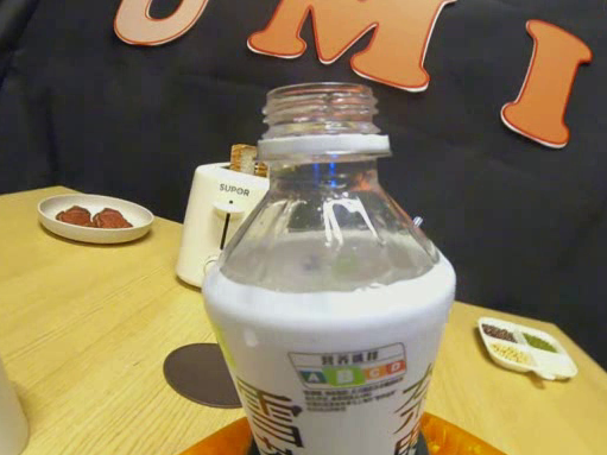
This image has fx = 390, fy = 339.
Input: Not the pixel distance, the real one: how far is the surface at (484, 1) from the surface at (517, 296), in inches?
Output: Roughly 25.9 inches
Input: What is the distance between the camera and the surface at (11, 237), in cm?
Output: Roughly 43.2 centimetres
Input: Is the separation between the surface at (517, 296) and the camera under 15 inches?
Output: No
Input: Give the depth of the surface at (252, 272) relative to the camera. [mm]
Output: Roughly 77 millimetres
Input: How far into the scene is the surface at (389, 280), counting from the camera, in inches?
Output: Roughly 2.8 inches
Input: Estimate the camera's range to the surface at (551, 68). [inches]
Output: Roughly 22.1 inches
